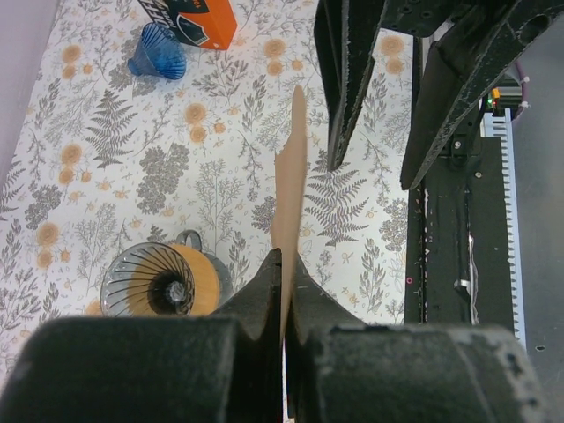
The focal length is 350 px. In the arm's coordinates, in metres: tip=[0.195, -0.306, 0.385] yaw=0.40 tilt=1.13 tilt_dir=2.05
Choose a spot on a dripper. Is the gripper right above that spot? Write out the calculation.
Dripper: at (159, 280)
Going straight down, the gripper lands at: (329, 289)
Error right in the image ≈ -0.207 m
Error up in the image ≈ 0.009 m
Image right, in the arm's axes = (cos(yaw), sin(yaw)) = (cos(0.40), sin(0.40)) = (0.921, 0.389)
Image up, in the arm's axes = (-sin(yaw), cos(yaw)) = (-0.389, 0.921)
Move = error right × image right + error up × image up = -0.207 × (0.921, 0.389) + 0.009 × (-0.389, 0.921) = (-0.194, -0.072) m
Target = tip + move = (0.195, -0.306) + (-0.194, -0.072) = (0.001, -0.378) m
Length of the move = √((-0.194)² + (-0.072)²) = 0.207 m
Lined up (within 0.02 m)? 0.207 ≥ 0.02, so no
